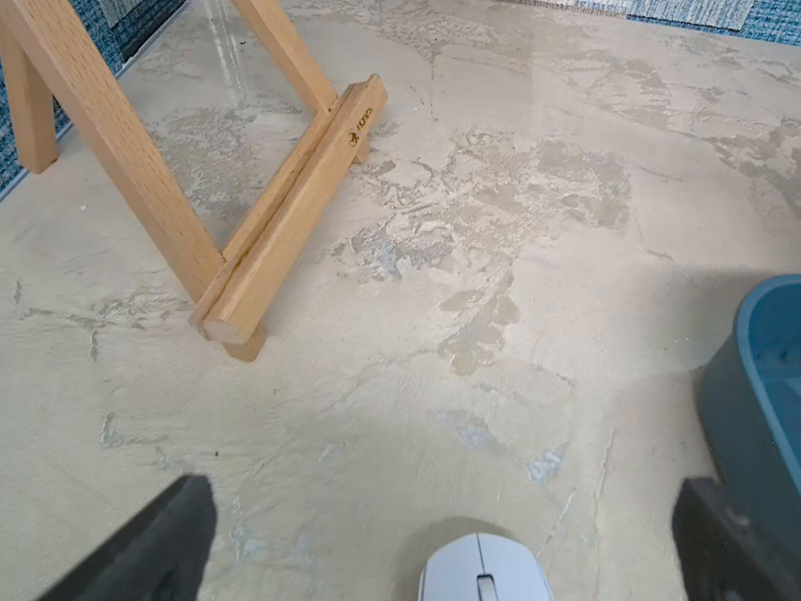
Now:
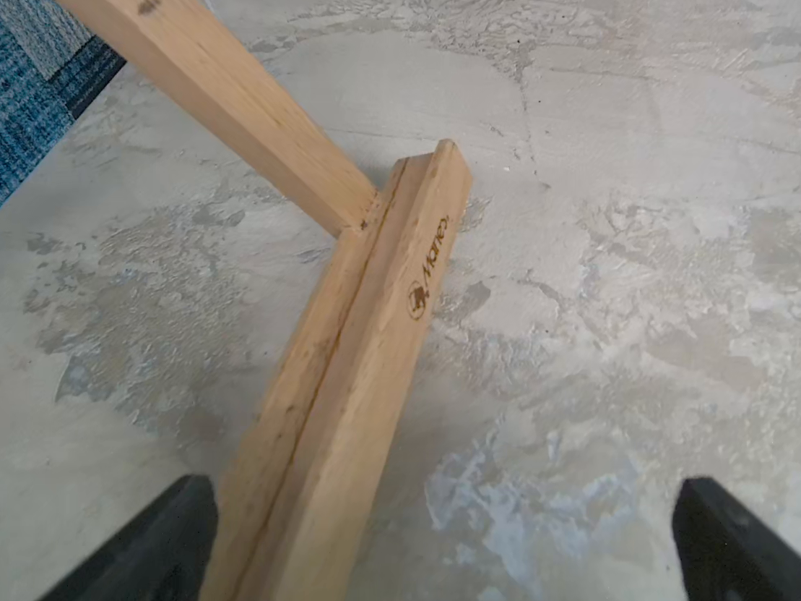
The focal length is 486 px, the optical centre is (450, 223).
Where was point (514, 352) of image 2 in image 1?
[403, 191]
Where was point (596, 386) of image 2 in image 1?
[442, 208]
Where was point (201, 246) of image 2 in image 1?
[230, 130]
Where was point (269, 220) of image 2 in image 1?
[271, 121]
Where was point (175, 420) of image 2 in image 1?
[220, 205]
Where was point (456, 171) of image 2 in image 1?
[379, 89]
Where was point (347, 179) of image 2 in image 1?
[322, 85]
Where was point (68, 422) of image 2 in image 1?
hidden
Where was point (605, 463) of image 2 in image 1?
[439, 236]
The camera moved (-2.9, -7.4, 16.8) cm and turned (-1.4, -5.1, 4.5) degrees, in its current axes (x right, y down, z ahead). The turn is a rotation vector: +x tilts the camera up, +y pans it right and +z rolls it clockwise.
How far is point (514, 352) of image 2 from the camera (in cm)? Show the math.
In image 1: (403, 191)
Lens distortion: small, but non-square pixels can throw off triangulation
Depth by eye: about 18.2 cm
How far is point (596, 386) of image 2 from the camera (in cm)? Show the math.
In image 1: (442, 208)
Lens distortion: small, but non-square pixels can throw off triangulation
Depth by eye: about 17.3 cm
